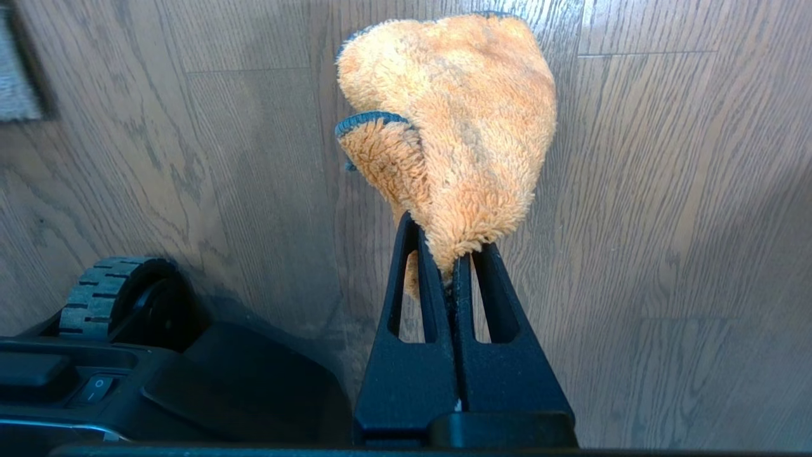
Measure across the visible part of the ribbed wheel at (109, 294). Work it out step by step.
Physical span ≈ 6.1 cm
Edge pixels: (87, 269), (127, 313)
Apparent span = √((127 - 87)² + (313 - 269)²) = 59 px
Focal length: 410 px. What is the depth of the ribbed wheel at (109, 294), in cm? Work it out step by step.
Distance = focal length × physical span / apparent span = 410 × 6.1 / 59 = 42.4 cm
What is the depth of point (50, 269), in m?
0.516
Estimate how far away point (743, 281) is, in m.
0.474
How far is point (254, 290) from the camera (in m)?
0.510
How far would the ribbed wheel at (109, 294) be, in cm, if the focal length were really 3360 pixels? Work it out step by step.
Distance = focal length × physical span / apparent span = 3360 × 6.1 / 59 = 347.4 cm
